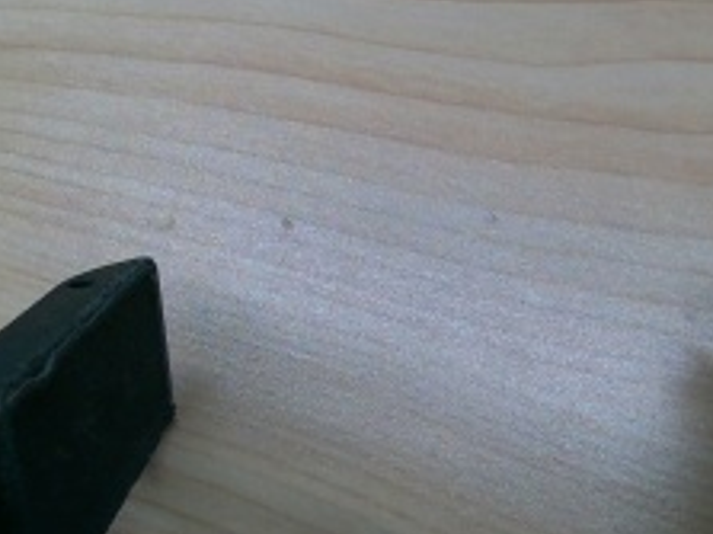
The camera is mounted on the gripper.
So how far is pixel (247, 362) from pixel (545, 171) in m? Number only.
Answer:
0.058
What's the z-distance of pixel (545, 171) from the camera in m? Number only.
Answer:
0.116
Can you see whether pixel (113, 119) or pixel (487, 330) is farther from the camera?
Answer:
pixel (113, 119)
How far is pixel (561, 353) from where the picture was taken in m? Number only.
Answer:
0.101
